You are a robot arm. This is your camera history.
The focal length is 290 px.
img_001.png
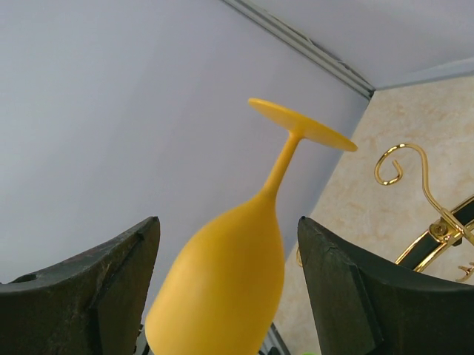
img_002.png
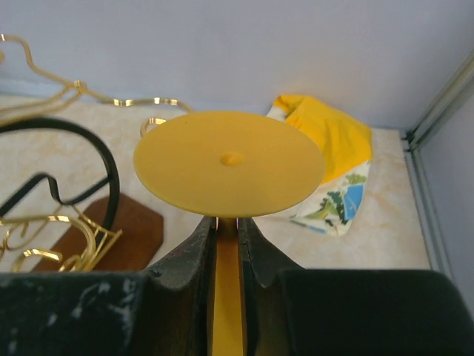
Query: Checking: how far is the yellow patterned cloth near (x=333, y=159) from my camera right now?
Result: 45.1 cm
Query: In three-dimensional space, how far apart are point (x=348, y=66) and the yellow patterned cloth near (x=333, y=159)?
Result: 17.3 cm
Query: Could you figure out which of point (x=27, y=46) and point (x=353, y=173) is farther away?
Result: point (x=27, y=46)
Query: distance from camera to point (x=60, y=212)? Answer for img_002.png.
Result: 46.6 cm
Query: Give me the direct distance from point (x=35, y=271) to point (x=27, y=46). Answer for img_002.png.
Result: 40.6 cm
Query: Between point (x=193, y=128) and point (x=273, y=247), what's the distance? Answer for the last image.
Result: 6.4 cm
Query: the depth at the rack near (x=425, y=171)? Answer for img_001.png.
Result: 54.7 cm
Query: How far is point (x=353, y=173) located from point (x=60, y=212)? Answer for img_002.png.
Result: 47.3 cm
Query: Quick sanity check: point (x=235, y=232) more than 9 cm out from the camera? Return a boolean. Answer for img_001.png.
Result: true
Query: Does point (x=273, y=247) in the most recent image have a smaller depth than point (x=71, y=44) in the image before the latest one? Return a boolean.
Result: true
